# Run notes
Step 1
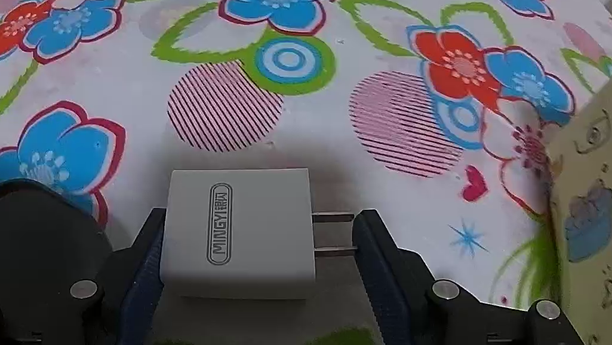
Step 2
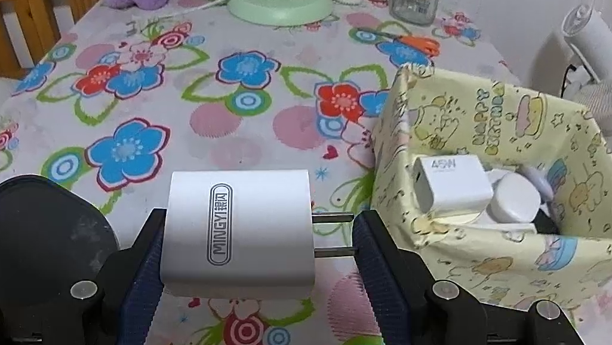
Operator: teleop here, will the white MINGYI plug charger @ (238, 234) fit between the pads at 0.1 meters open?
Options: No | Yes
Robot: Yes
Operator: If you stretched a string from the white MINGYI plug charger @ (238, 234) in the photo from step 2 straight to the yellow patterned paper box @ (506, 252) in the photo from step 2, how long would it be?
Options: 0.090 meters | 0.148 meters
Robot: 0.148 meters
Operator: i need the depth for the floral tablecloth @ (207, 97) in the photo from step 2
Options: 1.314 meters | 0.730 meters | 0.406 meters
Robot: 0.406 meters
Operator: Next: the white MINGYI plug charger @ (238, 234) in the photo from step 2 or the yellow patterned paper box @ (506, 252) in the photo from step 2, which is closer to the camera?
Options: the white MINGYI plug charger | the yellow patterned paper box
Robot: the white MINGYI plug charger
